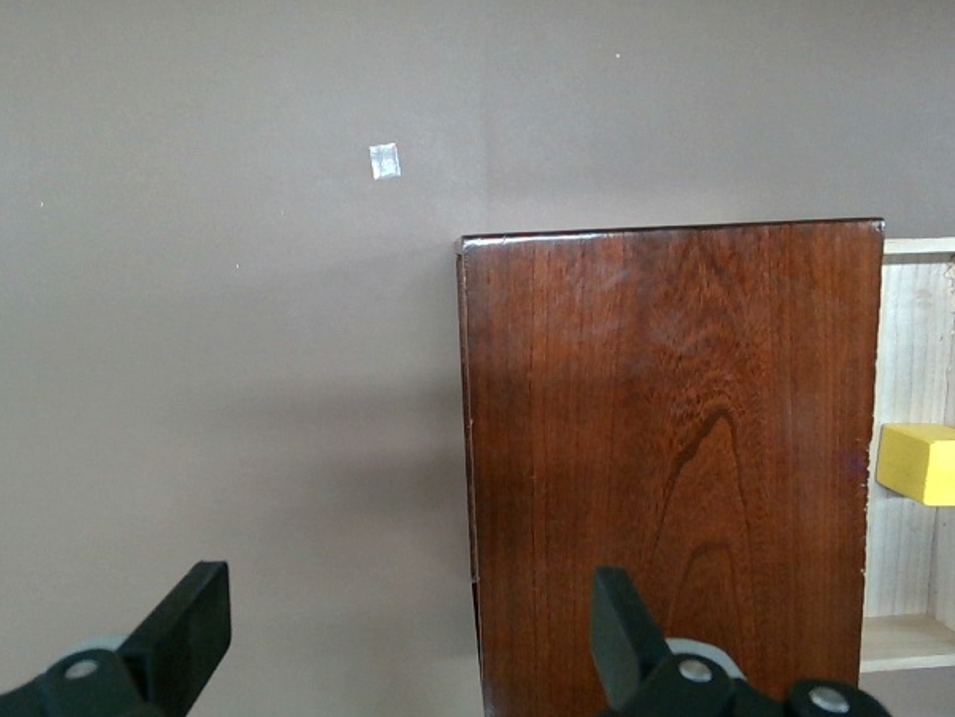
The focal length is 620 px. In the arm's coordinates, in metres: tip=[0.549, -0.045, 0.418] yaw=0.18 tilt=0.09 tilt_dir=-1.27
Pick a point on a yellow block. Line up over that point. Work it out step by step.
Yellow block: pixel (917, 452)
Going straight down, the gripper lands at: (435, 336)
Offset right in the picture: about 0.352 m
Offset up in the picture: about -0.069 m
Picture right, in the arm's axes = (cos(yaw), sin(yaw)) = (cos(0.18), sin(0.18)) = (0.984, 0.179)
Picture up, in the arm's axes = (-sin(yaw), cos(yaw)) = (-0.179, 0.984)
Move = offset right * picture right + offset up * picture up = 0.352 * (0.984, 0.179) + (-0.069) * (-0.179, 0.984) = (0.359, -0.005) m
Goal = tip + move = (0.549, -0.045) + (0.359, -0.005) = (0.908, -0.050) m
Length of the move = sqrt(0.359^2 + (-0.005)^2) = 0.359 m
Already lined up (within 0.02 m)? 0.359 >= 0.02, so no
